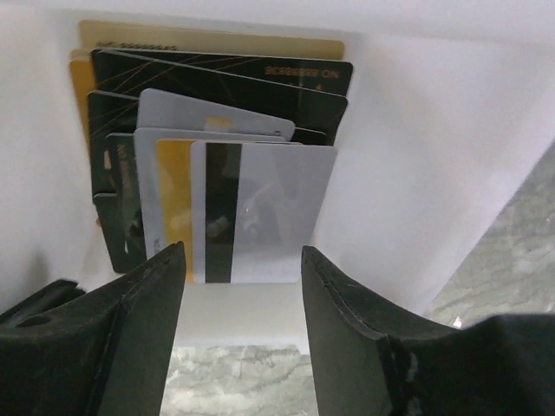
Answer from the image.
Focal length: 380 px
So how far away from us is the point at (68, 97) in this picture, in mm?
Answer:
Depth: 128 mm.
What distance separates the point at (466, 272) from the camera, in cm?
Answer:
Roughly 20.7 cm from the viewpoint.
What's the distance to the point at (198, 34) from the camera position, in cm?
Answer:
Somewhere near 12.2 cm.
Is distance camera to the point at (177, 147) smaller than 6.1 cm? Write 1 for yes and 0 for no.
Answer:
0
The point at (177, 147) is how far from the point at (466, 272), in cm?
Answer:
Roughly 16.5 cm.
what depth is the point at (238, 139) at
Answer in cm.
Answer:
Its depth is about 13.9 cm.
